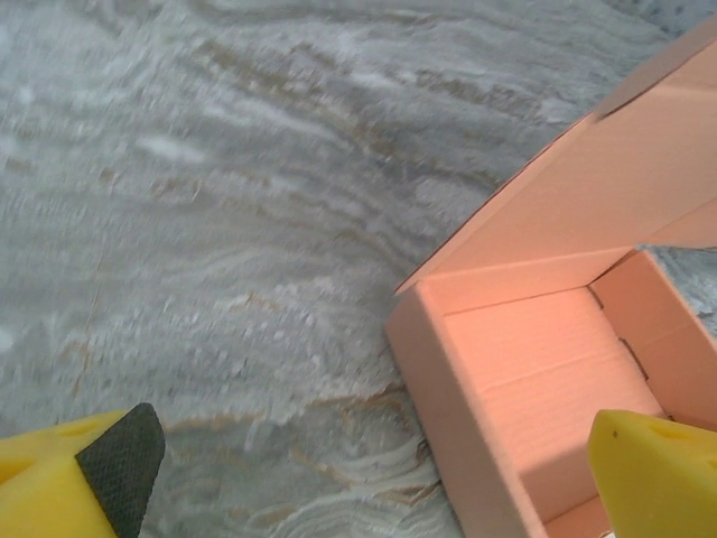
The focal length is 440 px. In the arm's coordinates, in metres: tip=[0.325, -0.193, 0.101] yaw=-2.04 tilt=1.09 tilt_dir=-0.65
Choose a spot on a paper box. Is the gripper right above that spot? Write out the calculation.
Paper box: at (538, 359)
Spot straight below the gripper: (292, 494)
Error right in the image ≈ 0.122 m
Error up in the image ≈ 0.070 m
Image right, in the arm's axes = (cos(yaw), sin(yaw)) = (cos(-2.04), sin(-2.04)) = (-0.452, -0.892)
Image up, in the arm's axes = (-sin(yaw), cos(yaw)) = (0.892, -0.452)
Move = error right · image right + error up · image up = 0.122 · (-0.452, -0.892) + 0.070 · (0.892, -0.452) = (0.007, -0.140) m
New position = tip + move = (0.325, -0.193) + (0.007, -0.140) = (0.332, -0.333) m
Length of the move = √(0.007² + (-0.140)²) = 0.140 m
Lined up (within 0.02 m)? 0.140 ≥ 0.02, so no
